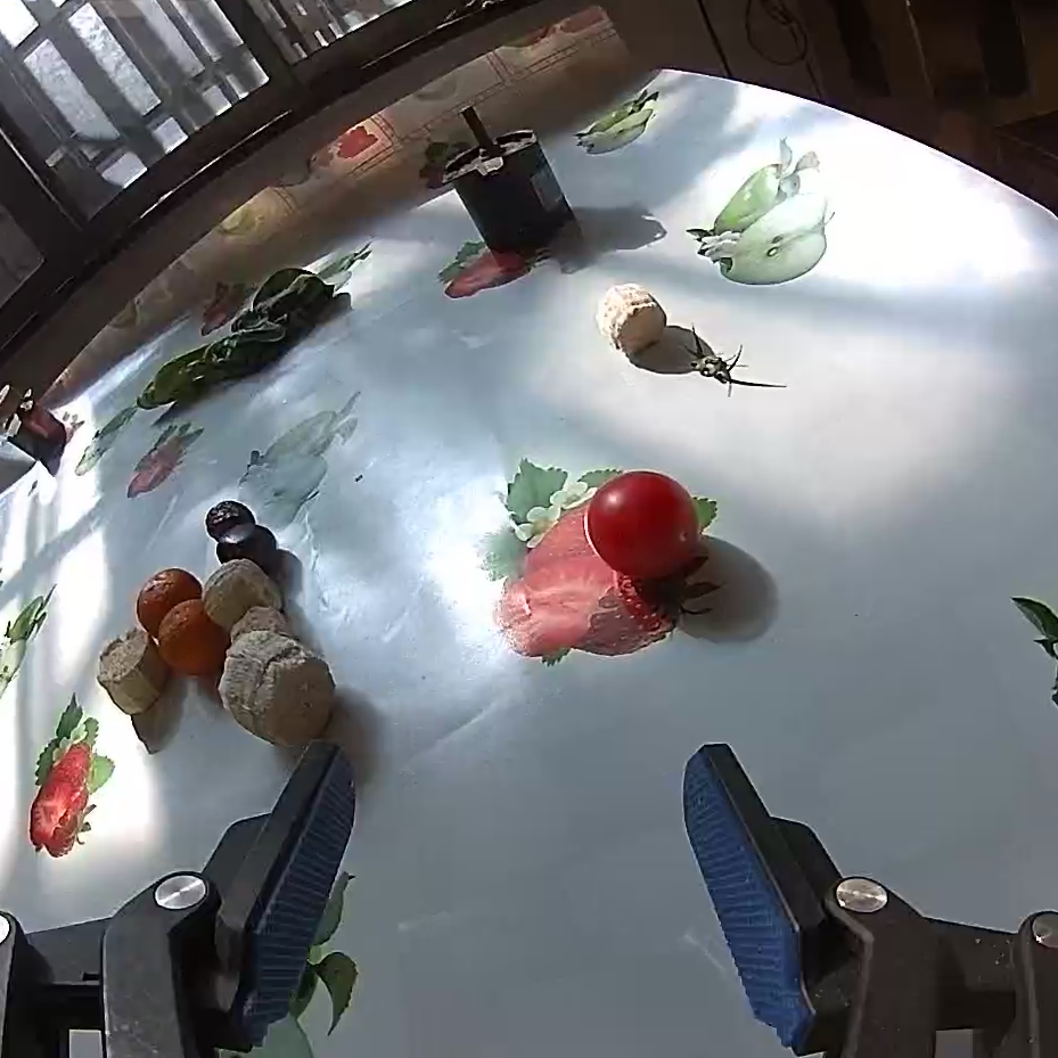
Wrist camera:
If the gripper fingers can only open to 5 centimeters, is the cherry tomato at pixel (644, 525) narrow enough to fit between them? Yes.
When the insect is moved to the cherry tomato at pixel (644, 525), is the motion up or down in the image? Down.
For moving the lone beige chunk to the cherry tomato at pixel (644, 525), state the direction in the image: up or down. Down.
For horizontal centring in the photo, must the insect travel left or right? Left.
